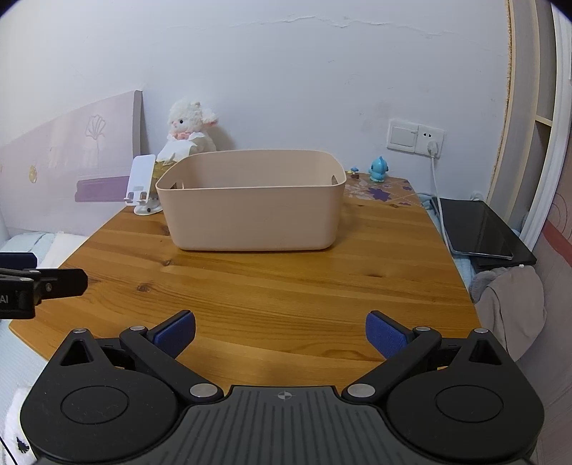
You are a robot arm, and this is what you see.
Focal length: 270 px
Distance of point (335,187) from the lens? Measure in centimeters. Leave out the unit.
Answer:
35.0
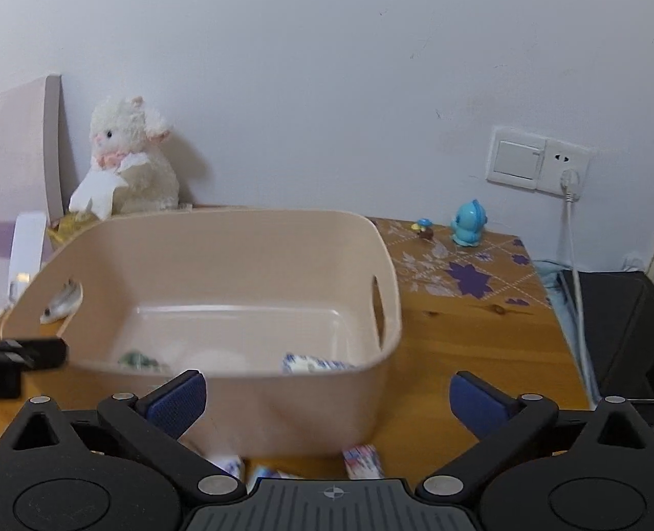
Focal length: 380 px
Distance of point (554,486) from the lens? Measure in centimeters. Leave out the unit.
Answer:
4.9
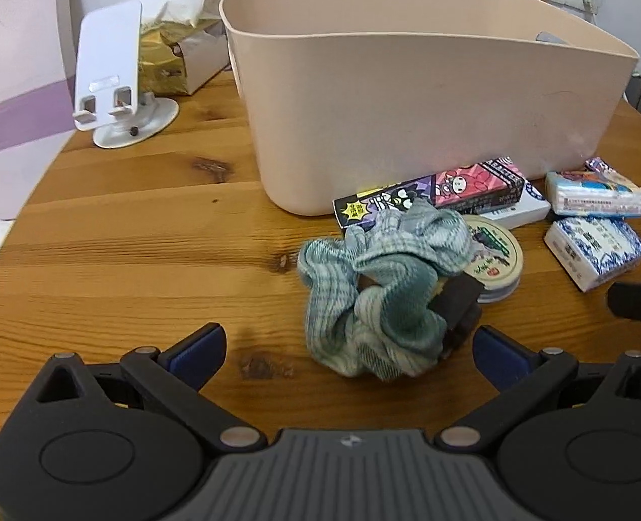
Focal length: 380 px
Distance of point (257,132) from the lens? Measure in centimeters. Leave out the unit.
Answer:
18.6
